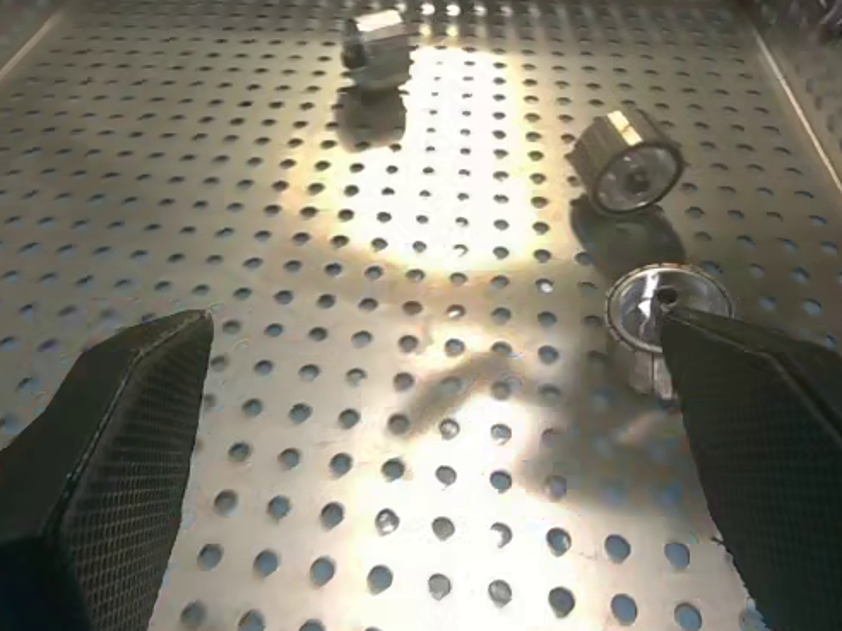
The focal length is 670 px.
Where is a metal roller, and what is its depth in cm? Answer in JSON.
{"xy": [625, 159], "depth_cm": 23.9}
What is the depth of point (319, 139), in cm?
29.4
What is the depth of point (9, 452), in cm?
6.6
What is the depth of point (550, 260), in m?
0.240
